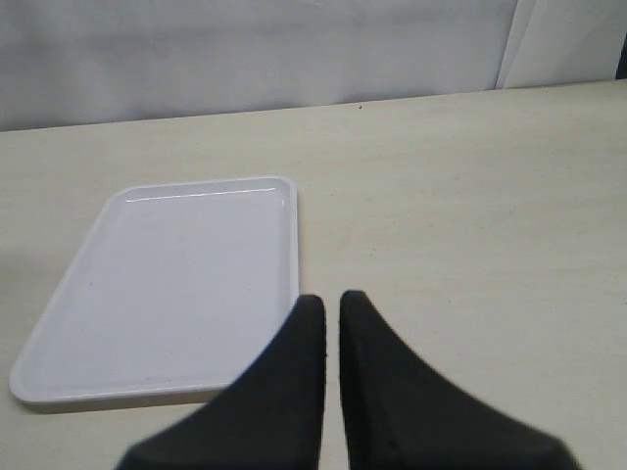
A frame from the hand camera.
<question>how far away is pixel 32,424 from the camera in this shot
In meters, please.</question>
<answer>It's about 0.299 meters away.</answer>
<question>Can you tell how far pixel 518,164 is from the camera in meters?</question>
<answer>0.530 meters or so.</answer>
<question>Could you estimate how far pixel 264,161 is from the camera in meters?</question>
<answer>0.565 meters.</answer>
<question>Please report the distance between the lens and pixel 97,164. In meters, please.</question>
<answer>I'd estimate 0.578 meters.</answer>
